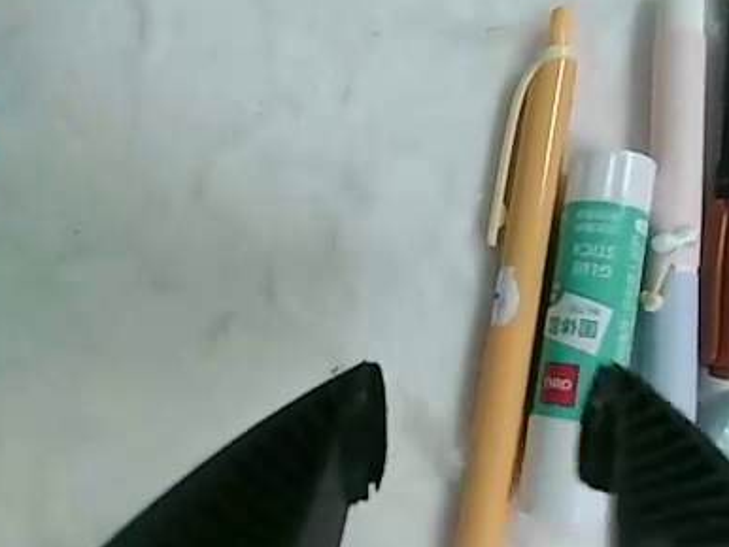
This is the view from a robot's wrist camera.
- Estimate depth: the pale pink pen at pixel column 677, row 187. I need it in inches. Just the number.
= 8.6
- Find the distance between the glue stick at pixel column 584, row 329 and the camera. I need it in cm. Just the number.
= 20.7
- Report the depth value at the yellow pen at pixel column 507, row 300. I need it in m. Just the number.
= 0.211
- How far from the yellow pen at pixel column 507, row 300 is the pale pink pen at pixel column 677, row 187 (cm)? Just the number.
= 5.5
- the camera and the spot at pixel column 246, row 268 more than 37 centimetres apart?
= Nope.
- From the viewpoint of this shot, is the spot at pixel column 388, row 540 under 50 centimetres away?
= Yep.
